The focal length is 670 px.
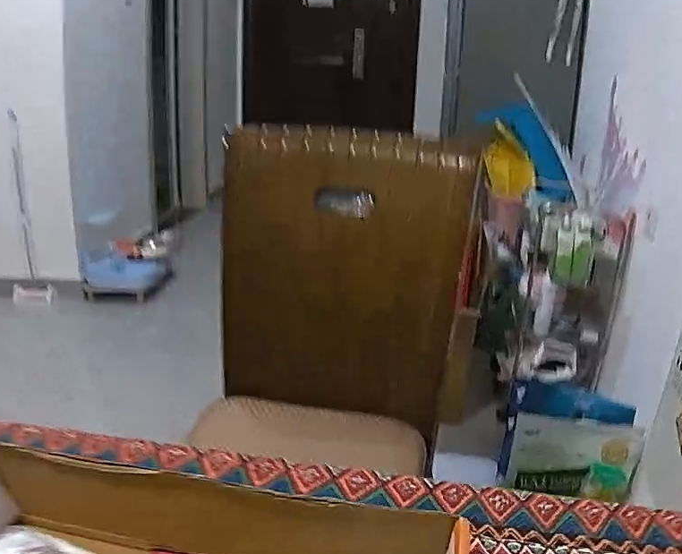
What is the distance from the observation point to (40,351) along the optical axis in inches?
88.66

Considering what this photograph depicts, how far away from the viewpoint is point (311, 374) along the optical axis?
106.2 centimetres

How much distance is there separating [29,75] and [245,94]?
2.227 meters

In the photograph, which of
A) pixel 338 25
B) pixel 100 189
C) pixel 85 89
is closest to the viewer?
pixel 85 89

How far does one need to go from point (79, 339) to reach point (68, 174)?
27.51 inches

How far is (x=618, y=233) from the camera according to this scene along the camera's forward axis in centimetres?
170.8

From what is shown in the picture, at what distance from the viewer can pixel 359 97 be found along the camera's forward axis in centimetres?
443.5

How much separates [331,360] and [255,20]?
3.842 m

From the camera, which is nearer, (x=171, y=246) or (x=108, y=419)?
(x=108, y=419)

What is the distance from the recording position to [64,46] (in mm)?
2380

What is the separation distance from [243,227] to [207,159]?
3270mm

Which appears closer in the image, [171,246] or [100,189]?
[100,189]

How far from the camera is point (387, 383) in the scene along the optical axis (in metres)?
1.043

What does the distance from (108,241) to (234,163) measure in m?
2.068

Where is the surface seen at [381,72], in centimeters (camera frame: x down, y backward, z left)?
(-139.7, -436.7, -27.3)

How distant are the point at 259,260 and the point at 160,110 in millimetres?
2761

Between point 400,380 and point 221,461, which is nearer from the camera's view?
point 221,461

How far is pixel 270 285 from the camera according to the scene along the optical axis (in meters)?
1.044

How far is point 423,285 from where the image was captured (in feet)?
3.293

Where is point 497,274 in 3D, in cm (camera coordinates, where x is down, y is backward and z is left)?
(-2.3, -228.6, -53.9)

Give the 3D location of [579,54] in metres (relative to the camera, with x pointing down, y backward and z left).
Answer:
(-0.965, -2.527, -0.957)

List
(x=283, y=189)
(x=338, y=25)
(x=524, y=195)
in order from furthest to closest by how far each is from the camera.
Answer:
1. (x=338, y=25)
2. (x=524, y=195)
3. (x=283, y=189)

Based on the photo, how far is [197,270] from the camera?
302.9cm
